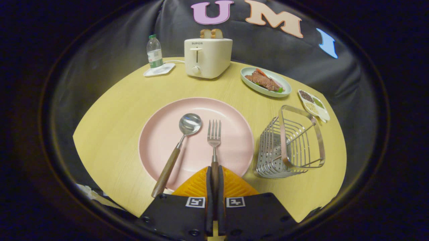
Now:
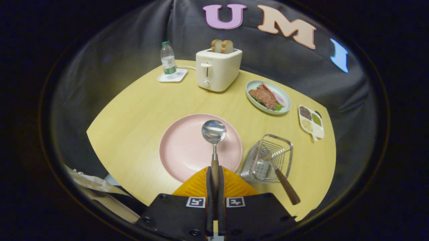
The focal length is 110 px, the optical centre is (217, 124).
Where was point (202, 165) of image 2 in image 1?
[200, 164]
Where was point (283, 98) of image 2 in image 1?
[281, 83]
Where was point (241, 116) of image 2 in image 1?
[241, 100]
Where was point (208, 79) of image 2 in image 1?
[199, 65]
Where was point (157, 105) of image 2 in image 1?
[142, 98]
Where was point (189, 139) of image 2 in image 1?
[180, 129]
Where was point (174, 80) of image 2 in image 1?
[161, 73]
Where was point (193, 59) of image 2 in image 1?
[181, 56]
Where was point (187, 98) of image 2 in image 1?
[176, 87]
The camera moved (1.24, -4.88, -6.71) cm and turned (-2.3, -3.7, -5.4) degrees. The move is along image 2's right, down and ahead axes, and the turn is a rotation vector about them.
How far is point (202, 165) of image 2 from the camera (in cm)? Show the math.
In image 1: (200, 164)
Lens distortion: too large to triangulate
Estimated depth ≈ 24.5 cm
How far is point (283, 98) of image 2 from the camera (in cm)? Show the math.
In image 1: (281, 83)
Lens distortion: too large to triangulate
Estimated depth ≈ 41.0 cm
